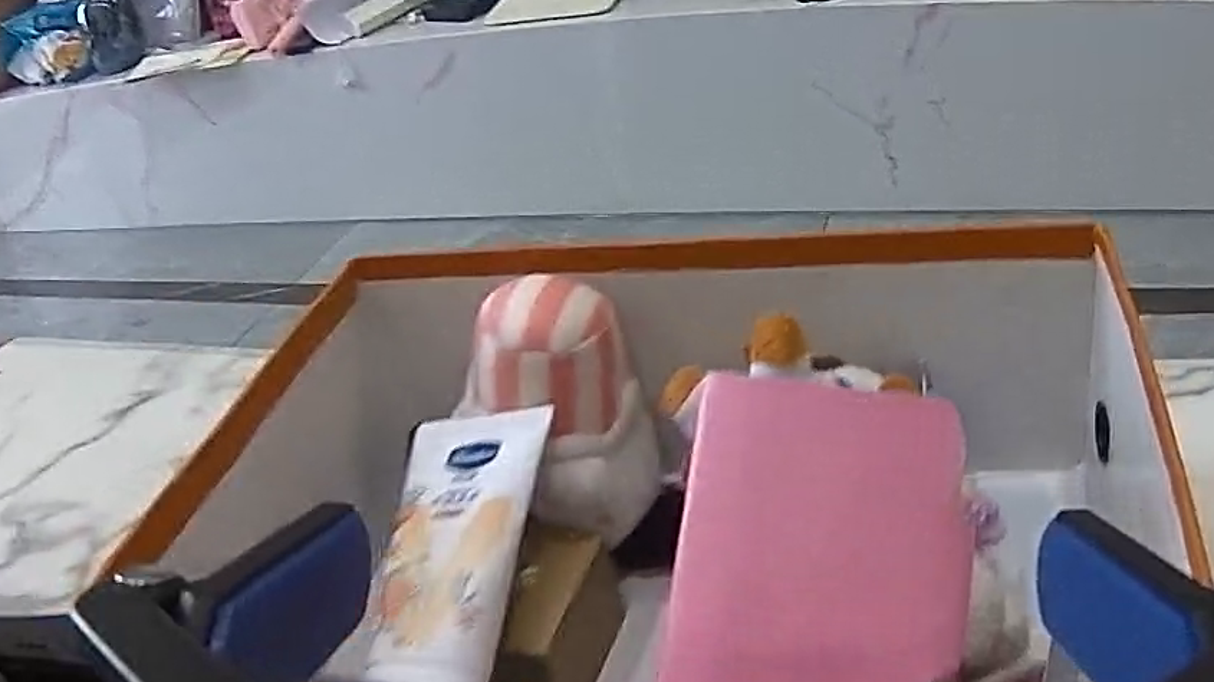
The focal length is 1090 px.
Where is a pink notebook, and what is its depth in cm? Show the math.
Pixel: (825, 547)
Edge pixels: (679, 546), (969, 585)
Span in pixels = sqrt((969 - 679)**2 + (585 - 546)**2) = 293 px
Real span ~ 7.2 cm
Depth = focal length * real span / span in pixels = 1090 * 7.2 / 293 = 26.8 cm
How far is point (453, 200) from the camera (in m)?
1.641
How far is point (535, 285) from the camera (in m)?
0.371
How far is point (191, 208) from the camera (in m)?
1.801
